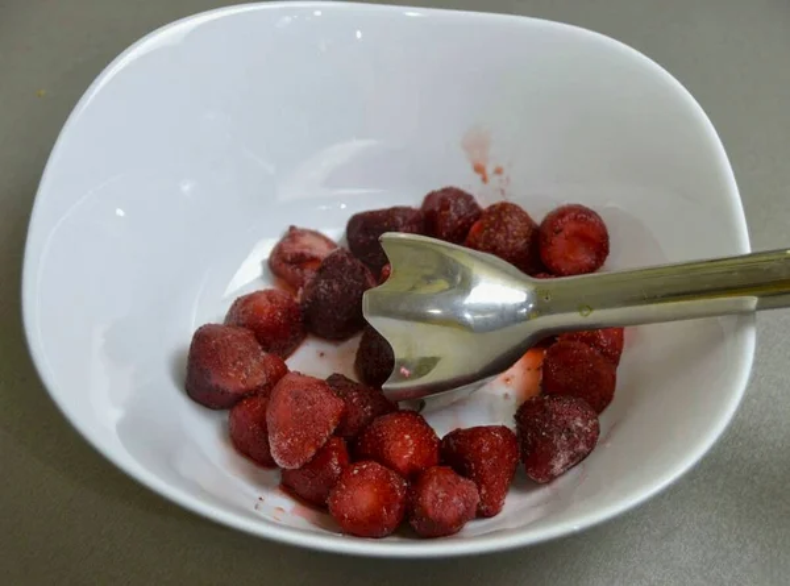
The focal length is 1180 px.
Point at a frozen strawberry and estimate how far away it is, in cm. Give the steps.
Location: (229, 366)
Endpoints: (187, 365), (287, 368)
Apparent size = √((287 - 187)² + (368 - 365)²) = 100 px
True size ≈ 3.6 cm
Depth = focal length × true size / apparent size = 1180 × 3.6 / 100 = 42.5 cm
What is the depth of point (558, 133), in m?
0.475
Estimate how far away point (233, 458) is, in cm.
41.8
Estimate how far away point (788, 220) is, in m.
0.496
